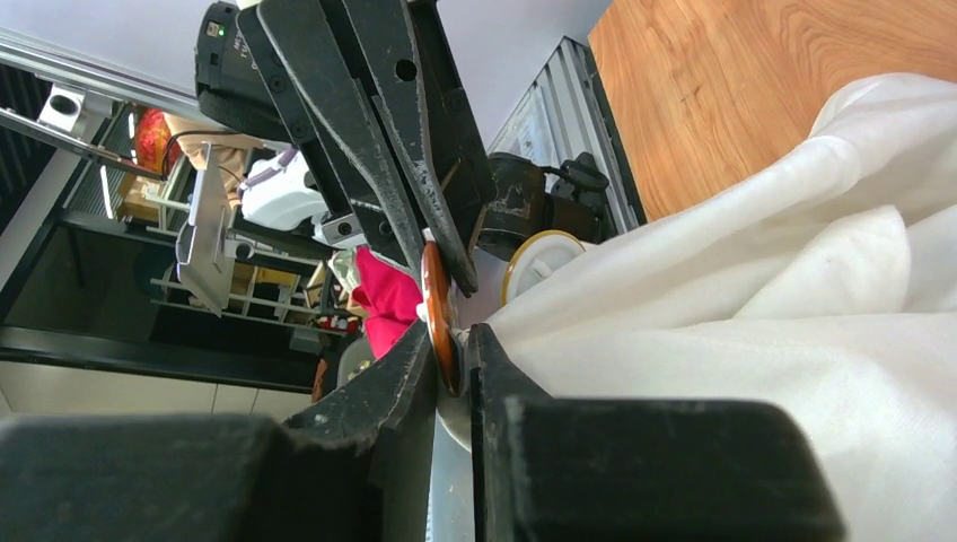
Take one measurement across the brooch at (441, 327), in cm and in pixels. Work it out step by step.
Actual size ≈ 4.3 cm
Edges: (430, 241), (451, 394)
Size in the image = √((451 − 430)² + (394 − 241)²) = 154 px
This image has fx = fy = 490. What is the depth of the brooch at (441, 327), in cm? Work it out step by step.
Depth = focal length × actual size ÷ size in the image = 490 × 4.3 ÷ 154 = 13.7 cm
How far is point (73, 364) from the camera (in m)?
3.764
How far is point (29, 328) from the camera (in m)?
3.756
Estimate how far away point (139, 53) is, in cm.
62.2
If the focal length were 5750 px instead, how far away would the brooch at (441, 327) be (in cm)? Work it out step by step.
Depth = focal length × actual size ÷ size in the image = 5750 × 4.3 ÷ 154 = 160.6 cm
